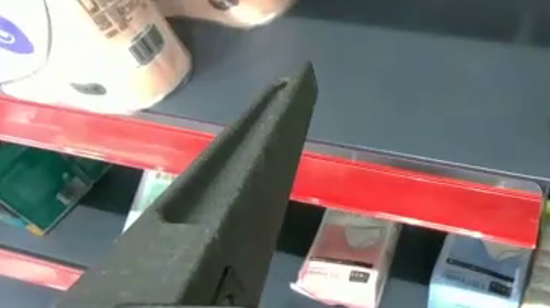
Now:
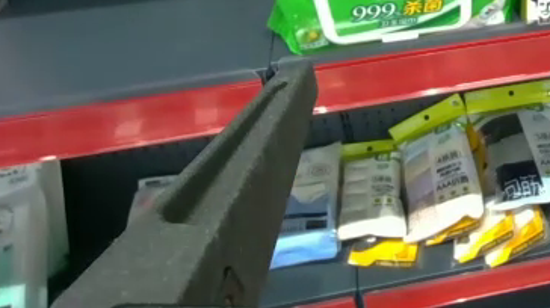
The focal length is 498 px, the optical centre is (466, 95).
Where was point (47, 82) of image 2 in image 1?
[315, 113]
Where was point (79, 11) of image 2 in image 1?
[357, 27]
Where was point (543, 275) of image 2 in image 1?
out of view
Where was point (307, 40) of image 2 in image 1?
out of view
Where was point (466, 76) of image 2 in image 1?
out of view
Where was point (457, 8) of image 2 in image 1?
out of view
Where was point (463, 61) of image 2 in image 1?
out of view
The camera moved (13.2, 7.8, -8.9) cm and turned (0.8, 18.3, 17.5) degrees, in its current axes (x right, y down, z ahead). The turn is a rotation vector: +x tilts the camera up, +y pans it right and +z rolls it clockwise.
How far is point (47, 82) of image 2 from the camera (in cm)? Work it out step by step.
In image 1: (315, 113)
Lens distortion: small
Without the rotation = (315, 113) rotated by (-0.8, -18.3, -17.5) degrees = (134, 203)
Shift in y = 203 - 82 = 121 px
Pixels from centre = 203 - 95 = 108 px
Depth = (focal length * move down - pixels from centre * move ahead) / shift = (498 * 7.8 - 108 * (-8.9)) / 121 = (3884.4 - (-961.2)) / 121 = 4845.6 / 121 = 40.0 cm
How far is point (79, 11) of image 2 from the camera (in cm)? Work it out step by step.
In image 1: (357, 27)
Lens distortion: small
Without the rotation = (357, 27) rotated by (-0.8, -18.3, -17.5) degrees = (156, 92)
Shift in y = 92 - 11 = 81 px
Pixels from centre = 92 - 95 = -3 px
Depth = (focal length * move down - pixels from centre * move ahead) / shift = (498 * 7.8 - (-3) * (-8.9)) / 81 = (3884.4 - 26.7) / 81 = 3857.7 / 81 = 47.6 cm
